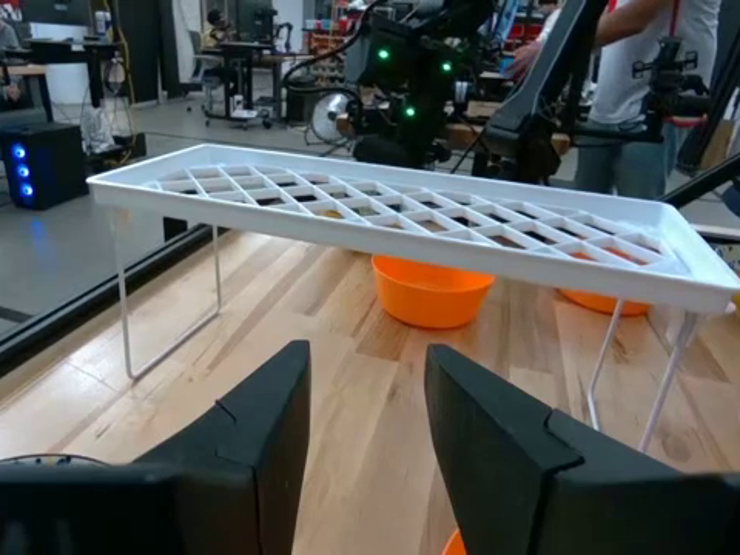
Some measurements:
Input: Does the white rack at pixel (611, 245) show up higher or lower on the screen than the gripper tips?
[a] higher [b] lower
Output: a
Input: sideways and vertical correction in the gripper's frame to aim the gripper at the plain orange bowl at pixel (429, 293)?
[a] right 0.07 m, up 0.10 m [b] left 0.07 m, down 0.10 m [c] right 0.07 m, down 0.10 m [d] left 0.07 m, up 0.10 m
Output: c
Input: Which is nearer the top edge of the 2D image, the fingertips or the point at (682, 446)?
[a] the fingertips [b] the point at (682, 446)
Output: a
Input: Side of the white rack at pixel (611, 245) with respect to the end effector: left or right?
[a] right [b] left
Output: a
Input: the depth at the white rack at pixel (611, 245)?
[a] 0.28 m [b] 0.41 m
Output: a
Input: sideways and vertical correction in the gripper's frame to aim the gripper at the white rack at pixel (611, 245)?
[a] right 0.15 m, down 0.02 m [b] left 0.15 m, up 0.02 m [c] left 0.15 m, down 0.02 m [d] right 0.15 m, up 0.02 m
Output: a
